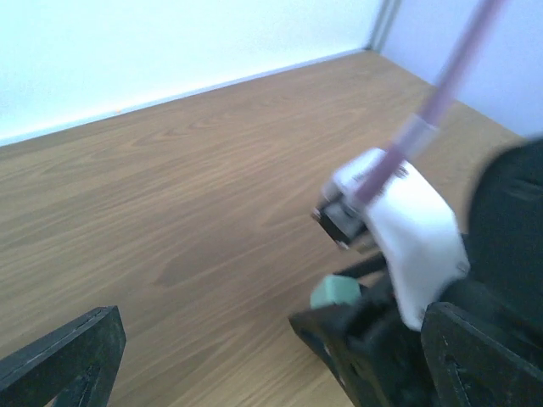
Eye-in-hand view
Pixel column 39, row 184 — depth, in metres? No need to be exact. 0.31 metres
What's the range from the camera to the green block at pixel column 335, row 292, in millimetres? 224 millimetres
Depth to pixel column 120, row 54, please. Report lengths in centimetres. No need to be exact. 38 centimetres
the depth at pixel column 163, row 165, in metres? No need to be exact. 0.35 metres
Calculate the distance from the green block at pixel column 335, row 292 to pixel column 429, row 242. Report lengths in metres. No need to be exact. 0.09 metres
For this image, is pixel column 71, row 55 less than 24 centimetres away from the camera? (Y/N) N
